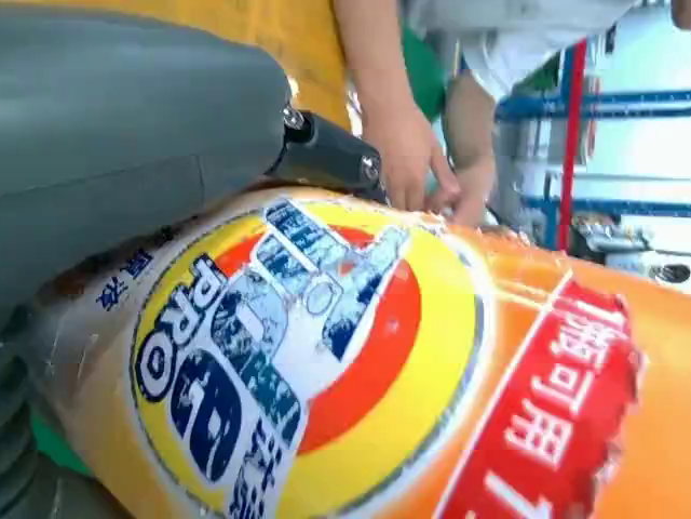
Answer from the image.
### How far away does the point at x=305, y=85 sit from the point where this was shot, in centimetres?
Roughly 45.2 cm from the viewpoint.

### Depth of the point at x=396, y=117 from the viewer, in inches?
Roughly 18.1 in from the viewpoint.

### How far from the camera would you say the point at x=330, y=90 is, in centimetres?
Roughly 48.3 cm.

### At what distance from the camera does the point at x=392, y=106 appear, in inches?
Somewhere near 18.1 in.

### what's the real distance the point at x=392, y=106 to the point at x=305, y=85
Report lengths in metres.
Somewhere around 0.088 m.

